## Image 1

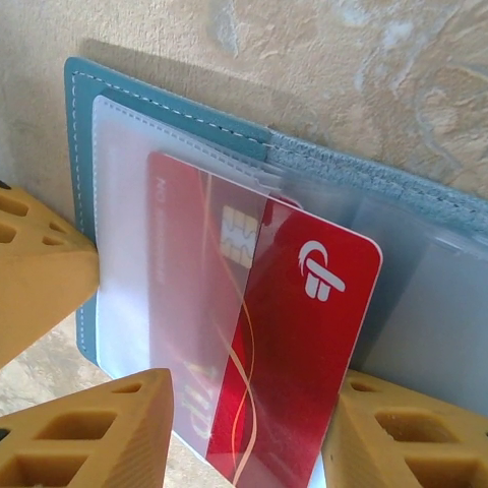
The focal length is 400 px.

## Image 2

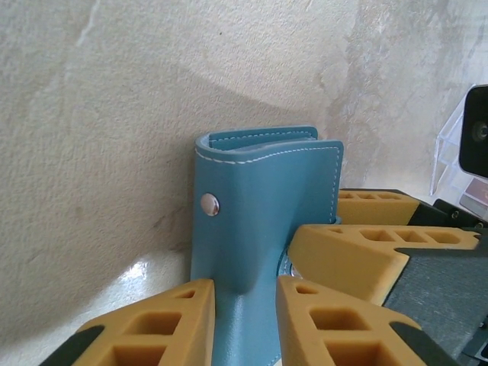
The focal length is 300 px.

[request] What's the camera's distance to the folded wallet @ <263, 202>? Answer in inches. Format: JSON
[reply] {"answer_in": 3.6}
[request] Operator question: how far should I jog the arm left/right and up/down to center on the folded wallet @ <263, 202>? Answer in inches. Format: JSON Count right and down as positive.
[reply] {"right_in": 0.2, "down_in": -1.0}
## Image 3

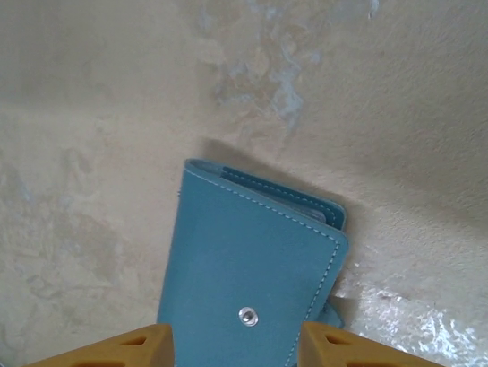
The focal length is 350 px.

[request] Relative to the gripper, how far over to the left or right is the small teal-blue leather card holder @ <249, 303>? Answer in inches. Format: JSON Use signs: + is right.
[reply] {"right_in": 0.2}
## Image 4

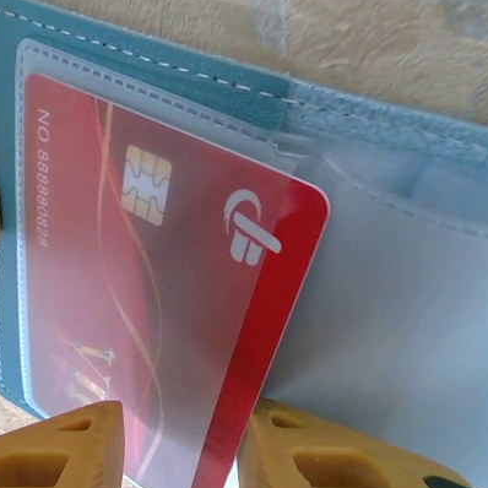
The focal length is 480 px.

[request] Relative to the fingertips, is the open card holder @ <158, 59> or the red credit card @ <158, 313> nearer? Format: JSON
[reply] {"answer": "red credit card"}
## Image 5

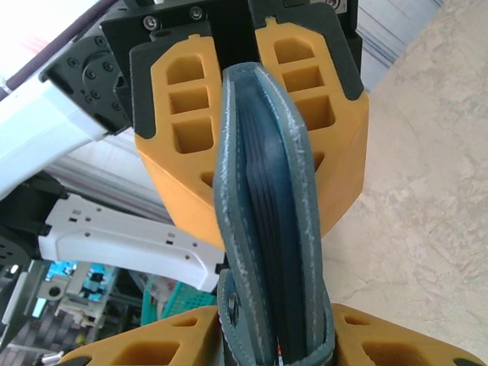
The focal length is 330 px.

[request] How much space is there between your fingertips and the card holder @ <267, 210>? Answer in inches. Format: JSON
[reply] {"answer_in": 2.0}
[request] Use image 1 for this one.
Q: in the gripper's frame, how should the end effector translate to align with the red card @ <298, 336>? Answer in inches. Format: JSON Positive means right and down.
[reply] {"right_in": 0.4, "down_in": -0.9}
